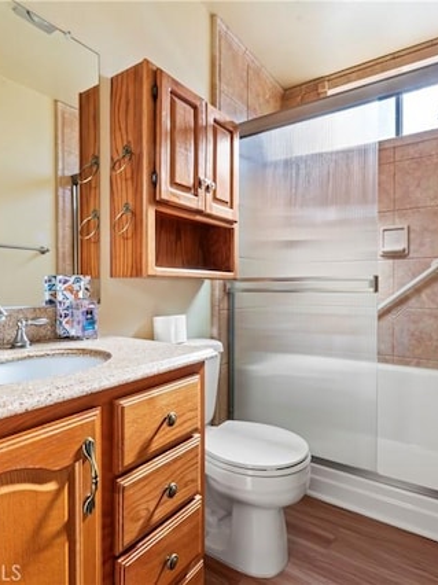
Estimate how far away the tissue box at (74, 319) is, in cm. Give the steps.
Opposite edges: (55, 319), (97, 319)
Real span ~ 14.6 cm
Apparent span = 97 - 55 = 42 px
Focal length ~ 360 px
Distance = focal length * real span / apparent span = 360 * 14.6 / 42 = 125.1 cm
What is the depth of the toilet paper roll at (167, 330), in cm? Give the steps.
Opposite edges: (152, 328), (187, 328)
Real span ~ 15.1 cm
Apparent span = 187 - 152 = 35 px
Distance = focal length * real span / apparent span = 360 * 15.1 / 35 = 155.3 cm
